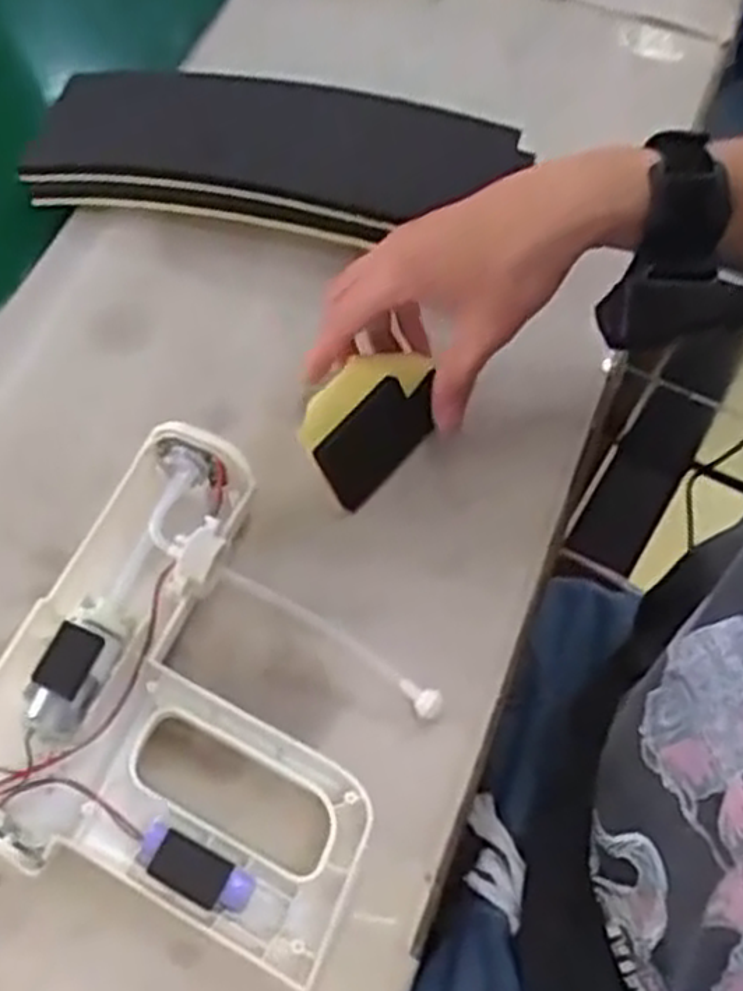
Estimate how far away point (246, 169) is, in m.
0.613
